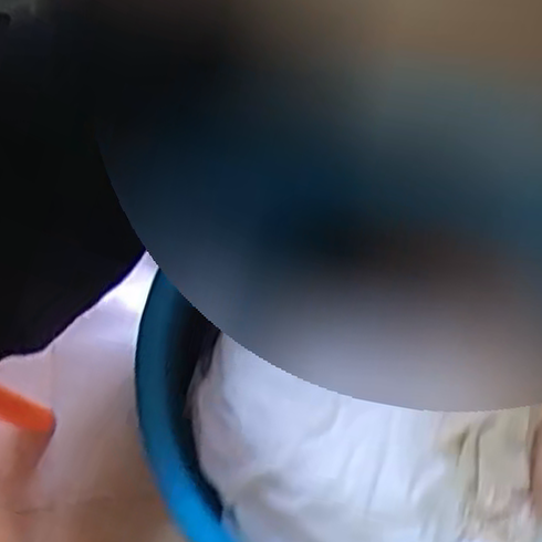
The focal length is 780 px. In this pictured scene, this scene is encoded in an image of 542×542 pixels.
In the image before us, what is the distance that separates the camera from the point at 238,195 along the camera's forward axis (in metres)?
0.854

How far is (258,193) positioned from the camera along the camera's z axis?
2.768 ft

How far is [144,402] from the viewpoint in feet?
2.226

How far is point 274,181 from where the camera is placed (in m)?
0.828

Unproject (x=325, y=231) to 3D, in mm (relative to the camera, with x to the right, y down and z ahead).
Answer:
(59, -43, 826)

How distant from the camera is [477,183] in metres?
0.689

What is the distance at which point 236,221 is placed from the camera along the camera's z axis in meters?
0.861

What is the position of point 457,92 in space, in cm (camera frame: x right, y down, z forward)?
(15.5, -14.9, 63.6)

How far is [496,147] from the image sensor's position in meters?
0.637

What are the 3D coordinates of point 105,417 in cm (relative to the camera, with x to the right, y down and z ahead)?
(-16.9, 14.8, 82.6)

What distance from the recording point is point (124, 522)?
0.818 meters

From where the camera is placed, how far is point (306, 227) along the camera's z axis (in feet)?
2.736
